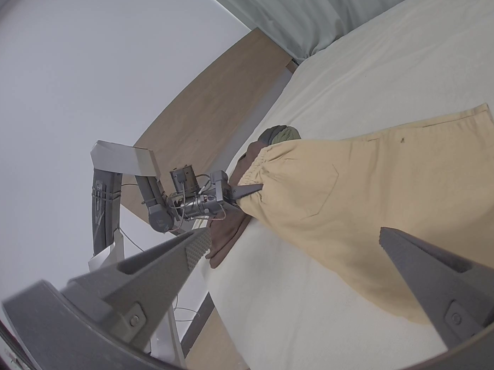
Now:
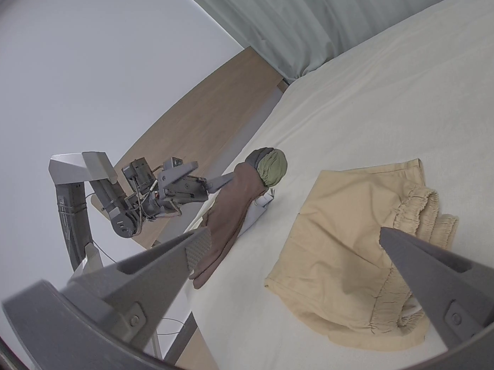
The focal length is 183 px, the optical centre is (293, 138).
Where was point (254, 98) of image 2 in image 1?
[264, 79]
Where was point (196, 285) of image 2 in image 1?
[213, 265]
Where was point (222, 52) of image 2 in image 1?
[229, 34]
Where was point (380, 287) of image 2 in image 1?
hidden
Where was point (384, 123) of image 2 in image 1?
[400, 93]
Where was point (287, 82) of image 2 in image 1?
[297, 62]
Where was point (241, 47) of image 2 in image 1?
[248, 29]
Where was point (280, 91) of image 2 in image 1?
[290, 71]
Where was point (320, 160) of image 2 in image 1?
[335, 133]
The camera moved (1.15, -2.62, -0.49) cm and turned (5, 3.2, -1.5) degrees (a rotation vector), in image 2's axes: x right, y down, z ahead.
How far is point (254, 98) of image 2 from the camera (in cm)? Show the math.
Match in image 1: (264, 79)
Lens distortion: small
With the camera's turn undone = (264, 79) rotated by (-5, -3.2, 1.5) degrees = (256, 95)
Shift in y = 95 - 98 = -3 px, too small to triangulate
Depth by eye ≈ 129.1 cm
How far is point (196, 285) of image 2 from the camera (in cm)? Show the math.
Match in image 1: (213, 265)
Lens distortion: too large to triangulate
Depth by eye ≈ 40.3 cm
